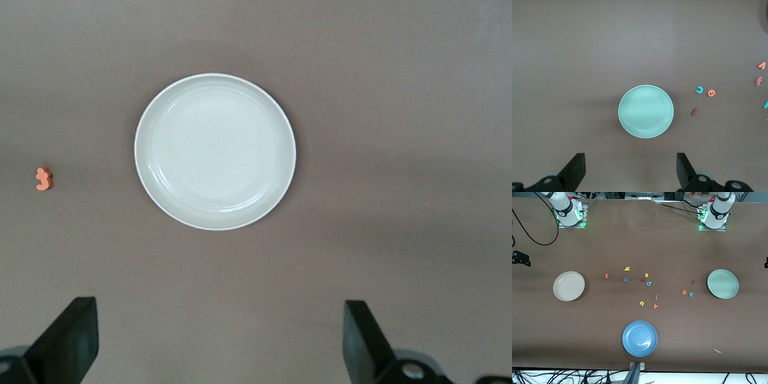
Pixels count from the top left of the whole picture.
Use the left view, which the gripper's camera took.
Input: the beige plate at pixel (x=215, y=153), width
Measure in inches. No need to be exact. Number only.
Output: 8
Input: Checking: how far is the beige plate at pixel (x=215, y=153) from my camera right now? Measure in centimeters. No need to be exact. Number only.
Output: 54
